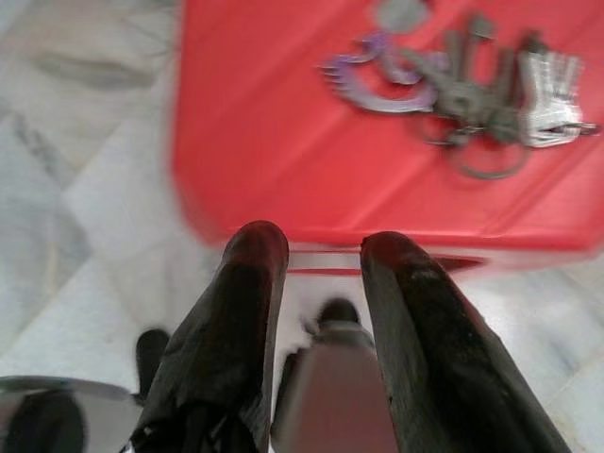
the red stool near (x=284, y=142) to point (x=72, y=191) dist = 65cm
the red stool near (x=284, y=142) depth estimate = 21cm
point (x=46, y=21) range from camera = 82cm
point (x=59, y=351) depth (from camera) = 68cm
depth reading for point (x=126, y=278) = 68cm
